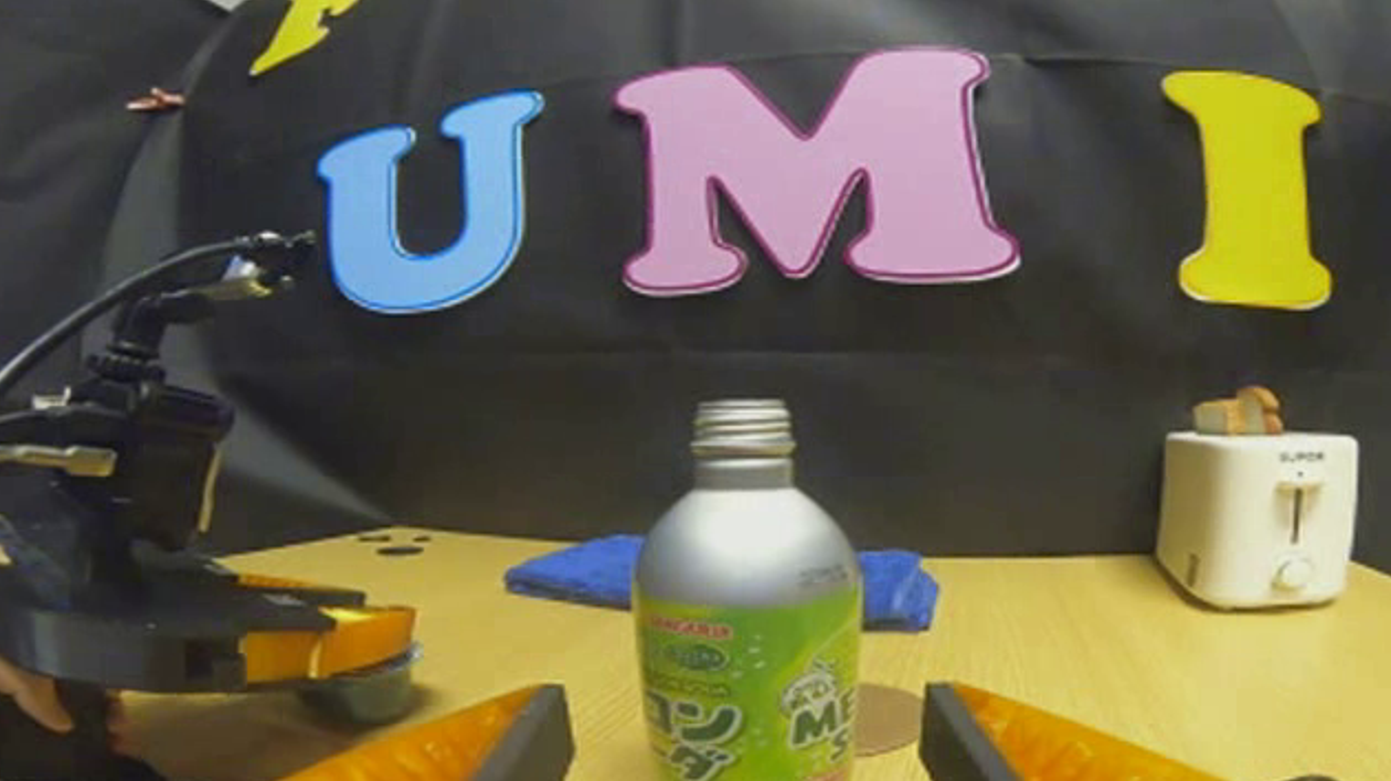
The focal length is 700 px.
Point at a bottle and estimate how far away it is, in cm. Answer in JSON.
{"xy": [747, 669], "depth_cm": 18.1}
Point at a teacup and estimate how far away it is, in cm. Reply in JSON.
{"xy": [356, 696], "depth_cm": 28.5}
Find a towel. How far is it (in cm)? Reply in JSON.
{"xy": [586, 572], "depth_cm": 59.6}
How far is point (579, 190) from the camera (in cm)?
65.2
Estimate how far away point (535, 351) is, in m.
0.704
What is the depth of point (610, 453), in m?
0.721
